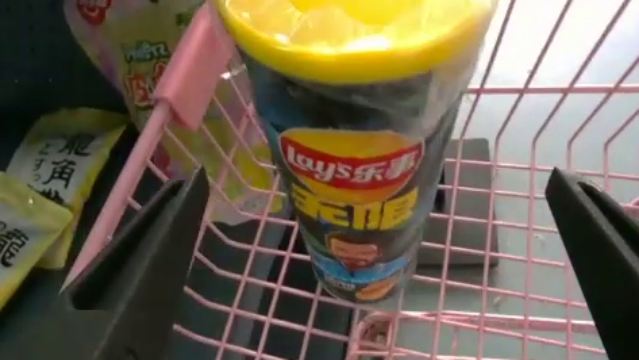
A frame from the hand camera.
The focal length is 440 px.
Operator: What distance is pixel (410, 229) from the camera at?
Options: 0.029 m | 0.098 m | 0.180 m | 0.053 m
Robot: 0.180 m
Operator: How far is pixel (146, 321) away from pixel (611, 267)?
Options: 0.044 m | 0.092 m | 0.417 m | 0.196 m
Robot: 0.092 m
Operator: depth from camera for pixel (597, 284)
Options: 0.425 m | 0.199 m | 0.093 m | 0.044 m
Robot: 0.093 m
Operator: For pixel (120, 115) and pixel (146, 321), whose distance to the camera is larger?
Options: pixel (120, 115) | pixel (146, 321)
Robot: pixel (120, 115)
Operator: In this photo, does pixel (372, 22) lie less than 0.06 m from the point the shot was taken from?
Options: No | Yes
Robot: No
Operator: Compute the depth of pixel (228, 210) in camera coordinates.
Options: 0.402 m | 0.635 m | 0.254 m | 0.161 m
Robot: 0.402 m
